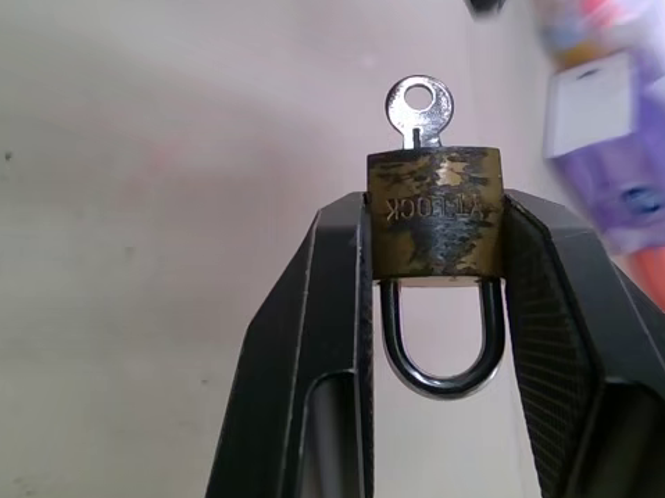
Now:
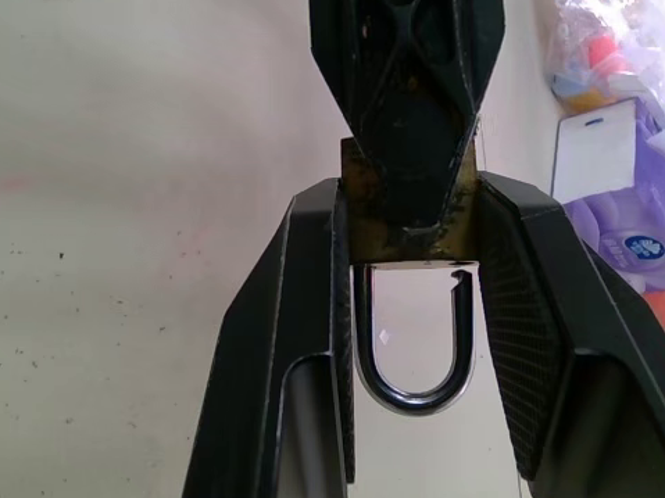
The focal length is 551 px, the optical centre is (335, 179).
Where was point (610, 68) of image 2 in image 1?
[603, 18]
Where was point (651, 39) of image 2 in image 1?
out of view
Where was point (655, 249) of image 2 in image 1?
[652, 201]
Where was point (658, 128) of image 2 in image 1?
[653, 77]
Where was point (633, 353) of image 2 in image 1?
on the gripper
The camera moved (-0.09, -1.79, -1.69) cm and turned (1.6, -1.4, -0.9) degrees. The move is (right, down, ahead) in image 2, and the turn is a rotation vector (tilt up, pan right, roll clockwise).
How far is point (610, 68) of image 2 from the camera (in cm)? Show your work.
Match in image 1: (603, 18)
Lens distortion: small
With the camera's turn undone = (603, 18) rotated by (-1.6, 1.4, 0.9) degrees = (620, 37)
Parallax in y = 37 - 68 = -31 px
Pixels from centre = 37 - 179 = -142 px
Depth = (focal length * move down - pixels from centre * move ahead) / parallax = (551 * (-1.79) - (-142) * (-1.69)) / (-31) = (-986.29 - 239.98) / (-31) = -1226.27 / (-31) = 39.6 cm
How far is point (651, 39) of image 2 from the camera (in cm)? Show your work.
Match in image 1: out of view, so can't triangulate
Depth by eye ~ 41.0 cm
